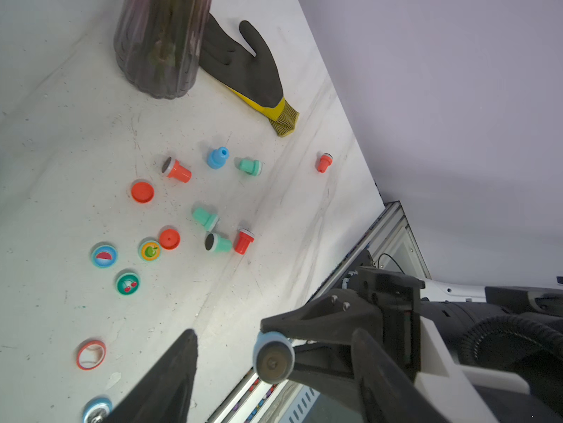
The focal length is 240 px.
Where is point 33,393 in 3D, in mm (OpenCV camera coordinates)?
(-249, 171, 235)

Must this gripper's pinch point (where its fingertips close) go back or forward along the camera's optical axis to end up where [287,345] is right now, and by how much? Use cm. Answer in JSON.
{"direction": "forward", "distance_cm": 5.3}

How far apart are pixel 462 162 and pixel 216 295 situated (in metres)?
0.583

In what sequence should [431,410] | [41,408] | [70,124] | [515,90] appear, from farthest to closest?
[515,90] > [70,124] > [41,408] > [431,410]

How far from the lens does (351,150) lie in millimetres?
598

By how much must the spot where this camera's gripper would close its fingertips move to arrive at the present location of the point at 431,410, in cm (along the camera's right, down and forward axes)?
(4.0, -0.2, -3.4)

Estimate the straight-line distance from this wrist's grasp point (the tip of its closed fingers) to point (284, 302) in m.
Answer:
0.342

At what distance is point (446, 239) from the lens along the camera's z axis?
65.1 cm

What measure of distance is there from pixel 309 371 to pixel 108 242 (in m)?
0.270

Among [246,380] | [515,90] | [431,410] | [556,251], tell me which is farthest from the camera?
[556,251]

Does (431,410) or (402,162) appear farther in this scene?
(402,162)

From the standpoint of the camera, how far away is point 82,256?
0.270m

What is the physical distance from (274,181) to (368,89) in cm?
37.0

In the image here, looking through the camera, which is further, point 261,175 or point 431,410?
point 261,175

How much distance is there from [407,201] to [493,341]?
55.7 centimetres

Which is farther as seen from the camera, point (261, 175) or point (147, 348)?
point (261, 175)

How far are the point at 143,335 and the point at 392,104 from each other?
656mm

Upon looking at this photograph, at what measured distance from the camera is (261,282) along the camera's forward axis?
0.401 metres

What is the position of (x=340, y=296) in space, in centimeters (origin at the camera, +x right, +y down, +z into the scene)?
(4.8, 6.5, 19.6)

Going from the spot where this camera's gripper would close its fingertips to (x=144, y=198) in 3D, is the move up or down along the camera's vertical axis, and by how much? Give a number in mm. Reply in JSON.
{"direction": "up", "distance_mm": 65}

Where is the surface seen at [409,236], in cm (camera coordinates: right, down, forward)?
(37.6, 6.8, 70.7)

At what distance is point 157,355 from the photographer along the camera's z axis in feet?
0.986

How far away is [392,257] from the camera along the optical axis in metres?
0.644

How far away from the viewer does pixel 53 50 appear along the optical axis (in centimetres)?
27.7

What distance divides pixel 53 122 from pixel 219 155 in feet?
0.626

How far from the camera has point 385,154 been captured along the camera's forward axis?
2.138 feet

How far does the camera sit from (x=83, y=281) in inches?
10.55
